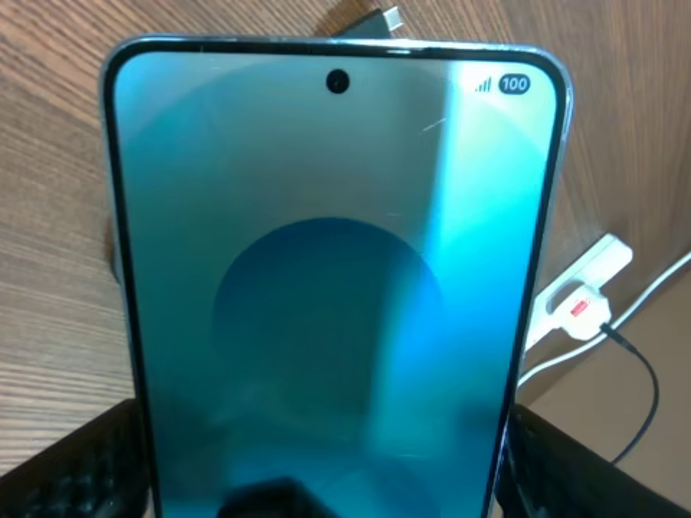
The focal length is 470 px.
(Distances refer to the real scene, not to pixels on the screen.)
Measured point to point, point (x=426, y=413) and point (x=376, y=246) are 3.4 centimetres apart.
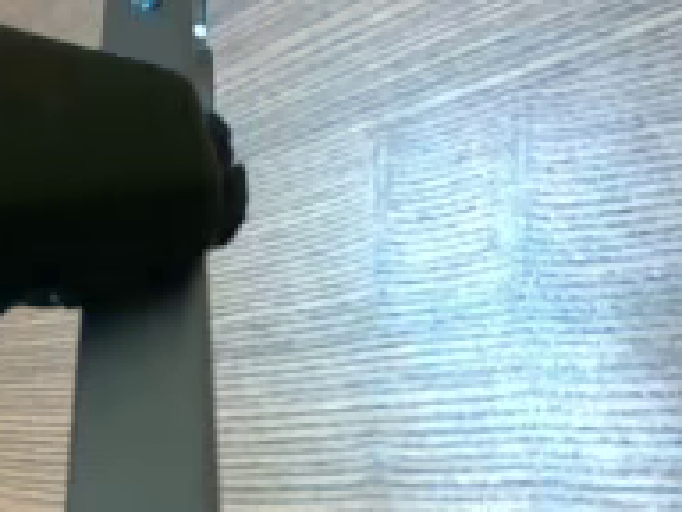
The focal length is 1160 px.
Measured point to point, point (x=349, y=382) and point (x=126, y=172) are 20.5 centimetres apart.
